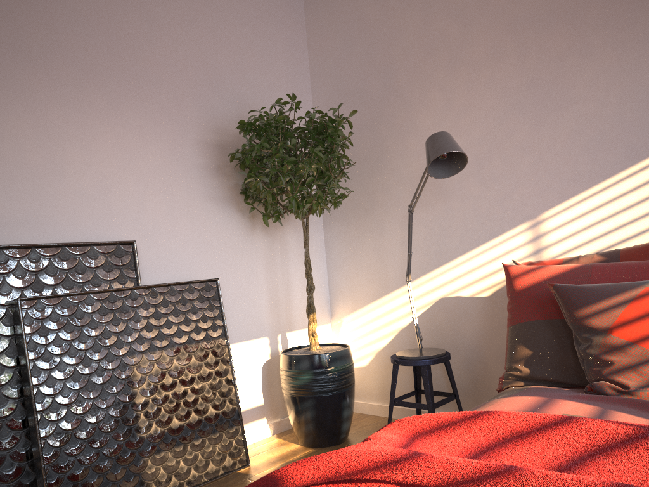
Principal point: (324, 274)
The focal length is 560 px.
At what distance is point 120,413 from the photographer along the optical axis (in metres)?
2.56

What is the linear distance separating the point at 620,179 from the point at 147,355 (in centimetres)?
241

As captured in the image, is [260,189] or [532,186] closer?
[532,186]

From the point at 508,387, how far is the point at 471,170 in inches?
53.8

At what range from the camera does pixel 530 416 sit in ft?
4.51

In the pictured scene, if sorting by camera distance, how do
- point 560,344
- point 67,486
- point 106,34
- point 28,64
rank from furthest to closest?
point 106,34
point 28,64
point 67,486
point 560,344

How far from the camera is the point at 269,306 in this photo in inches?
140

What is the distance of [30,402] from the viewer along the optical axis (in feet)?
7.57

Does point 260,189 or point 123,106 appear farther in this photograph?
point 260,189

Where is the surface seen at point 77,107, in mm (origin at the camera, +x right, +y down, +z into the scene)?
(-1196, -808, 2719)

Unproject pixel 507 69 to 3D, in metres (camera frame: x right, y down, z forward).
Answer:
(0.97, -1.09, 2.99)

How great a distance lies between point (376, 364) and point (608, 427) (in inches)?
99.8

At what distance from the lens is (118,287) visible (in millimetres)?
2725

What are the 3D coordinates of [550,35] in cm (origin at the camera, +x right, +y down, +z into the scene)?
(114, -120, 283)

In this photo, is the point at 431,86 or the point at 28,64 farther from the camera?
the point at 431,86

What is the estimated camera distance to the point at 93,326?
8.32 ft

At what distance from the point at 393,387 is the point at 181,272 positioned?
52.8 inches

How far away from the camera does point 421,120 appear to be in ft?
11.0

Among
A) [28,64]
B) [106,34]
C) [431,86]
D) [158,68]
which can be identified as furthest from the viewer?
[431,86]

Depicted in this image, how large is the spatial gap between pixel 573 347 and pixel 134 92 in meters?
2.44

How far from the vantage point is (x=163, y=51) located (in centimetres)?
309

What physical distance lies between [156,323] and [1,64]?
4.40 feet

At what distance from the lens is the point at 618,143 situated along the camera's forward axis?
265 centimetres
